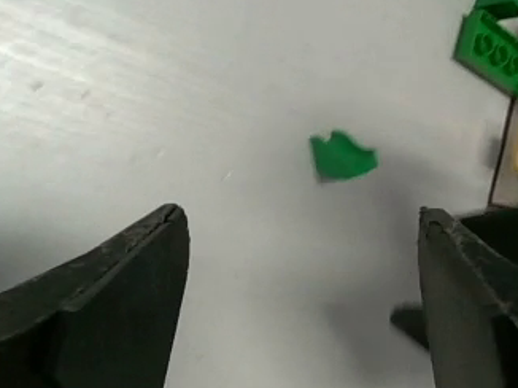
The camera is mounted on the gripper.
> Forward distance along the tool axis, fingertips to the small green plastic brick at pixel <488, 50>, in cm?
Approx. 21.5 cm.
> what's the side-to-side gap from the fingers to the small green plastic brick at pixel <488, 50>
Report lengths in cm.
10.7 cm right.
